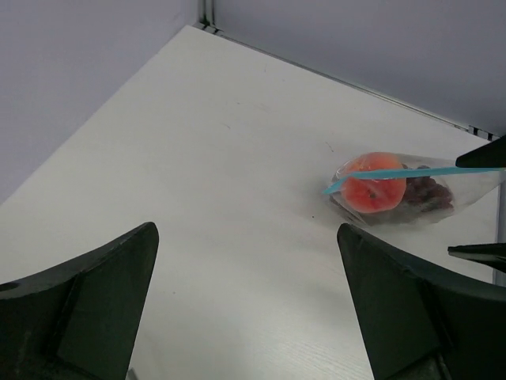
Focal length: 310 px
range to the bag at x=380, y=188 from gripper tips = 292 mm.
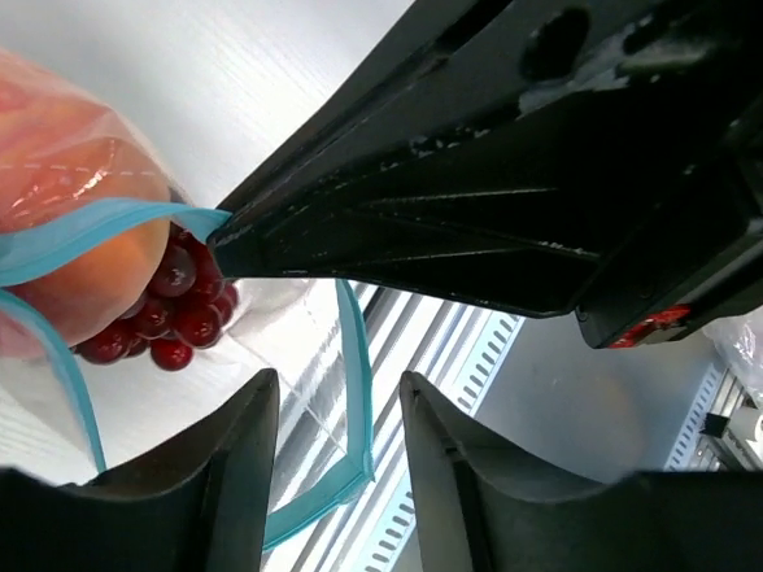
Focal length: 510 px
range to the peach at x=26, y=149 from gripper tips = 98 mm.
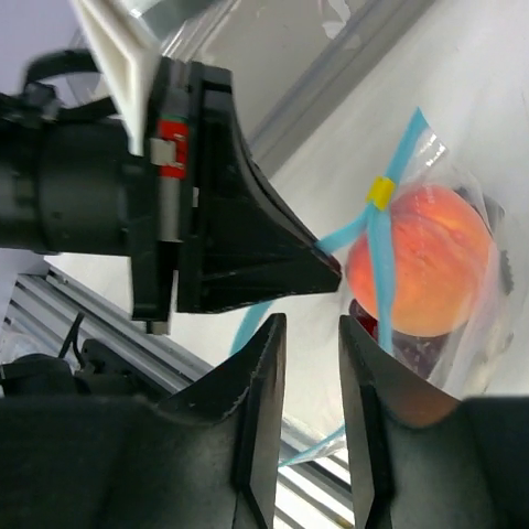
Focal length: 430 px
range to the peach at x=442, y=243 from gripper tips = 92 mm.
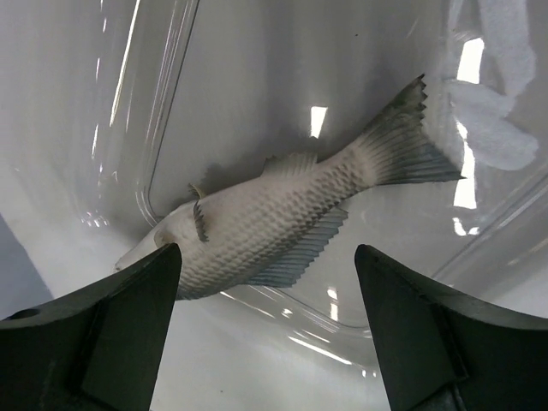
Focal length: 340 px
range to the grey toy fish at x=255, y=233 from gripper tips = 22 mm.
